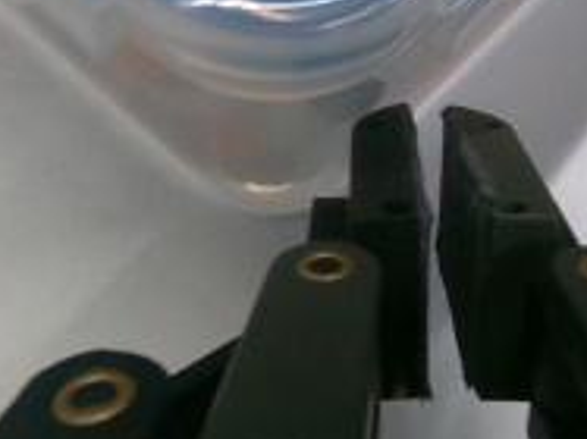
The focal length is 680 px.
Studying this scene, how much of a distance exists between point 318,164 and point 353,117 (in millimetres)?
10

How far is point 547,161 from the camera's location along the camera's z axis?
13.2cm

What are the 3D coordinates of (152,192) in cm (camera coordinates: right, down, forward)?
(-2.5, -0.5, 12.8)

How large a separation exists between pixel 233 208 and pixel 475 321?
58 millimetres

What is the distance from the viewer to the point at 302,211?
4.59 inches

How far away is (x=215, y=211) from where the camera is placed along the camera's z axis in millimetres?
127

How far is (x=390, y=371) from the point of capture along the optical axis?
8.1cm

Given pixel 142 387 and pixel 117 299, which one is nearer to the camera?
pixel 142 387

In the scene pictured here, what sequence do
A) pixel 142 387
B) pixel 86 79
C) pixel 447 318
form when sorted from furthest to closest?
pixel 86 79 > pixel 447 318 > pixel 142 387

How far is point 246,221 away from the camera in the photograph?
0.13 m

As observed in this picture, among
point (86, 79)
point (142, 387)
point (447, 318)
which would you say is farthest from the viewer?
point (86, 79)

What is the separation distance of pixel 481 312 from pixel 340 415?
3.0cm

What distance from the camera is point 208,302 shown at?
12.1cm

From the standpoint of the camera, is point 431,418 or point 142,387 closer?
point 142,387

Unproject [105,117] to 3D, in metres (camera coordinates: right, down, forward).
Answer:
(-0.035, -0.019, 0.132)

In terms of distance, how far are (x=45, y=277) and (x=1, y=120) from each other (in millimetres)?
32

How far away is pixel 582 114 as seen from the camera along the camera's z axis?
0.14m

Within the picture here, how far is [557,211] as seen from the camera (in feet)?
0.26

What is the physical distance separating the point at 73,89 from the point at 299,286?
3.18 inches

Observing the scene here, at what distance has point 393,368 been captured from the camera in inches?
3.20

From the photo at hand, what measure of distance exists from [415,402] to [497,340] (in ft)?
0.13

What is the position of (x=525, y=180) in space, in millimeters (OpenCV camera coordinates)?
(30, -5, 84)

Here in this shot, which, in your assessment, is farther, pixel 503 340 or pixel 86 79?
pixel 86 79
